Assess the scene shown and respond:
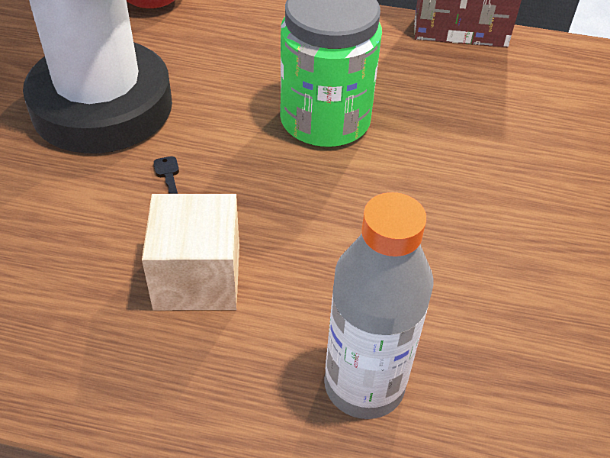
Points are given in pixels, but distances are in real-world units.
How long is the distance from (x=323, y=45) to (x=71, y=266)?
0.797 ft

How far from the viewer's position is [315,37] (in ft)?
1.76

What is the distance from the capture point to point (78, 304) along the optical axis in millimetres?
507

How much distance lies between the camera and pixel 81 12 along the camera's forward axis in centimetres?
53.1

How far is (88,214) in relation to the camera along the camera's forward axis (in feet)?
1.84

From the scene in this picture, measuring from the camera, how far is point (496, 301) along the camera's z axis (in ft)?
1.70

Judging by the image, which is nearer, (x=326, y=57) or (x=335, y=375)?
(x=335, y=375)

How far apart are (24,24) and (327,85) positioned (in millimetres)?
345

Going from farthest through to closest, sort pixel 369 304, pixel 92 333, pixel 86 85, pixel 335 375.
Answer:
pixel 86 85 → pixel 92 333 → pixel 335 375 → pixel 369 304

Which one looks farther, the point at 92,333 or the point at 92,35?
the point at 92,35

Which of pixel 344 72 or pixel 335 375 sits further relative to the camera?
pixel 344 72

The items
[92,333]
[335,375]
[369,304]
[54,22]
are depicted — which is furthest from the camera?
[54,22]

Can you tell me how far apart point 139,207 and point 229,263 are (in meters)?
0.13

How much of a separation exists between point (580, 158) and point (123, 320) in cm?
39.3

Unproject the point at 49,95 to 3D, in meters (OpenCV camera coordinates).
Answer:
(-0.208, -0.108, 0.597)

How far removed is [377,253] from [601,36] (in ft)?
6.66

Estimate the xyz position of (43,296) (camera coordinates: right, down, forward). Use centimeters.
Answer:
(-18.1, 4.7, 51.0)

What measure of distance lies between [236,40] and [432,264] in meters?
0.32

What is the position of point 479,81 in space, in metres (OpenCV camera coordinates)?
(0.162, -0.137, 0.683)

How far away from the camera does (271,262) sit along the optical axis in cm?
53.6

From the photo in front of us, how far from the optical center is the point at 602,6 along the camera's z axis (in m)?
2.23

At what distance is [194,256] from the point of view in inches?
18.29

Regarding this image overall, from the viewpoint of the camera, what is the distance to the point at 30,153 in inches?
23.72
